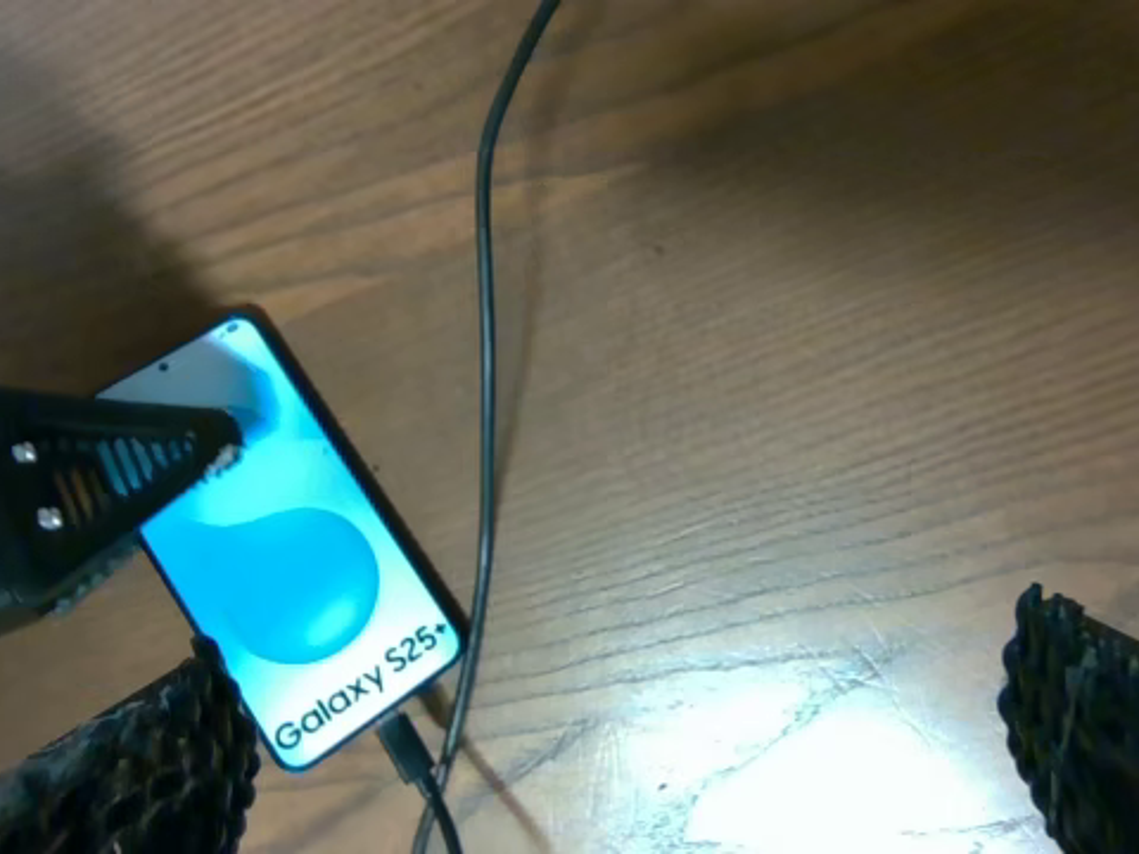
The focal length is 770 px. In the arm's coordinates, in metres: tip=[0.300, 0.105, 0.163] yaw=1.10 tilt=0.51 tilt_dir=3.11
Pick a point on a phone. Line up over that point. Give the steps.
Phone: at (293, 565)
Where the gripper would land: (718, 543)
Gap right in the picture ≈ -0.156 m
Gap up in the picture ≈ -0.012 m
Picture right, in the arm's axes = (cos(yaw), sin(yaw)) = (cos(1.10), sin(1.10)) = (0.454, 0.891)
Picture up, in the arm's axes = (-sin(yaw), cos(yaw)) = (-0.891, 0.454)
Move = gap right × picture right + gap up × picture up = -0.156 × (0.454, 0.891) + (-0.012) × (-0.891, 0.454) = (-0.060, -0.144) m
New position = tip + move = (0.300, 0.105) + (-0.060, -0.144) = (0.240, -0.039) m
Length of the move = √((-0.060)² + (-0.144)²) = 0.156 m
Lined up already (within 0.02 m)? 0.156 ≥ 0.02, so no
